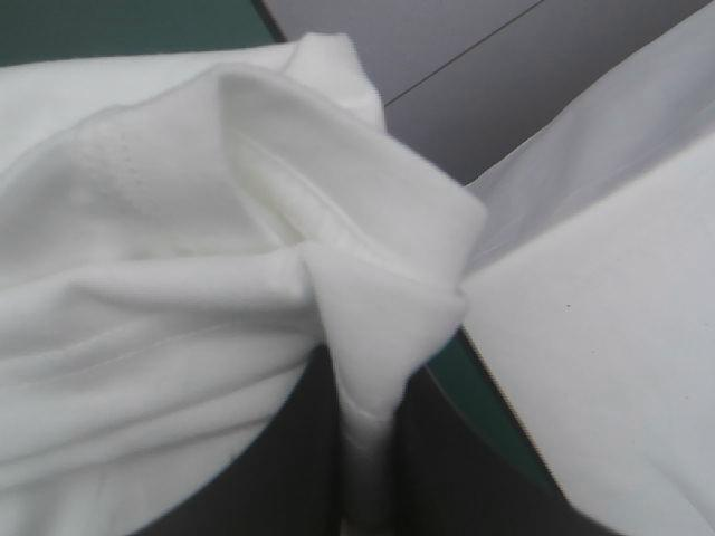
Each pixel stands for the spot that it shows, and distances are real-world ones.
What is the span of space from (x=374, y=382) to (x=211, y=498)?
0.126 feet

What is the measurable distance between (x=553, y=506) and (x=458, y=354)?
11.8cm

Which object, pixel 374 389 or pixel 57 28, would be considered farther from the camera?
pixel 57 28

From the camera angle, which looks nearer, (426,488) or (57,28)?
(426,488)

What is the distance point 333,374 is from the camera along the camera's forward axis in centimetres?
10.2

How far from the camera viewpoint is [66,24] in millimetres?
159

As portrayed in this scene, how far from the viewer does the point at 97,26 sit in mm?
159

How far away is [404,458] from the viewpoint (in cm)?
8.0

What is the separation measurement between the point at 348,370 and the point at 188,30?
11.4 centimetres

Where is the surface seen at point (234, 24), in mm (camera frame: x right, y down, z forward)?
(-36, -63, 161)

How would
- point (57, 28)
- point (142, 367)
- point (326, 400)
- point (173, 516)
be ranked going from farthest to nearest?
point (57, 28)
point (142, 367)
point (326, 400)
point (173, 516)

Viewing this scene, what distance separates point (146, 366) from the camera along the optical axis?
12.1 cm

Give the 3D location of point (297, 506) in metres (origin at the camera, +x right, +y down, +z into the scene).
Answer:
(-0.007, 0.031, 0.066)

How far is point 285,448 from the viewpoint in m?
0.080

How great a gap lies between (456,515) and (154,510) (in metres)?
0.094

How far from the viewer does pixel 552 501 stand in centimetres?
6.6

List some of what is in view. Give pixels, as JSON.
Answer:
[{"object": "T-shirt", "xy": [169, 280]}]

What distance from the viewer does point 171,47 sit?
16.1cm
